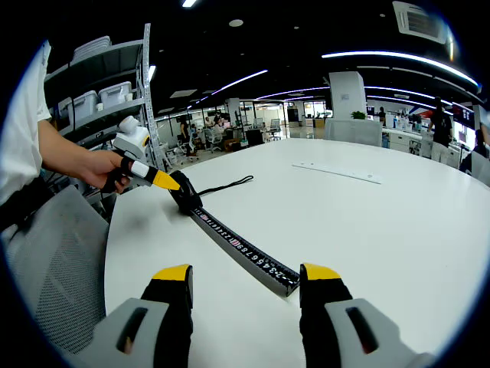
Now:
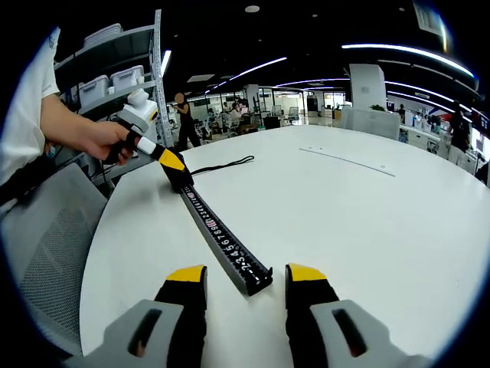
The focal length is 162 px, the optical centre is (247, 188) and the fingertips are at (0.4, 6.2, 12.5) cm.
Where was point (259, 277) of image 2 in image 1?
[292, 281]
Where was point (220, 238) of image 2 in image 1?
[249, 254]
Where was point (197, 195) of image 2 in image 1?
[211, 217]
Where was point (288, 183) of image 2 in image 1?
[290, 200]
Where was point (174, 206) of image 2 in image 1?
[187, 228]
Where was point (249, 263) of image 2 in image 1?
[281, 271]
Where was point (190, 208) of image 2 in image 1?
[206, 230]
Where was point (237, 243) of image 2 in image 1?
[266, 257]
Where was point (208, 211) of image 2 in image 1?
[228, 231]
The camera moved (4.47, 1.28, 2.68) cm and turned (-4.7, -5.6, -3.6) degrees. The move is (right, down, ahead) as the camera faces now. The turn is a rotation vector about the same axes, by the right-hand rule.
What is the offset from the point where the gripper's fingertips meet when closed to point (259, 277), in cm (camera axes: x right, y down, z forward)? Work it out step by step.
In image 1: (292, 281)
Lens distortion: too large to triangulate
Depth ≈ 11.7 cm
Right of the camera ≈ 0.9 cm
Down from the camera ≈ 7.1 cm
From the fingertips = (right, down, depth) - fingertips = (0.9, 7.1, 11.7) - (0.4, 6.2, 12.5) = (0.5, 0.9, -0.8) cm
Would the fingertips close on that exact spot? yes
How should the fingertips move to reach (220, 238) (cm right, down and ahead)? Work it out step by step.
In image 1: (249, 254)
Lens distortion: small
Without the rotation = (249, 254) rotated by (4.7, 5.6, 3.6) degrees = (261, 240)
Parallax in x = 261 - 220 = 41 px
Pixels from centre = 261 - 247 = 14 px
Depth = (focal length · move right - pixels from centre · move ahead) / parallax = (162 · 4.47 - 14 · 2.68) / 41 = (724.14 - 37.52) / 41 = 686.62 / 41 = 16.7 cm
Right of the camera ≈ -2.9 cm
Down from the camera ≈ 5.3 cm
From the fingertips = (right, down, depth) - fingertips = (-2.9, 5.3, 16.7) - (0.4, 6.2, 12.5) = (-3.3, -0.9, 4.2) cm
Would the fingertips close on that exact spot? no
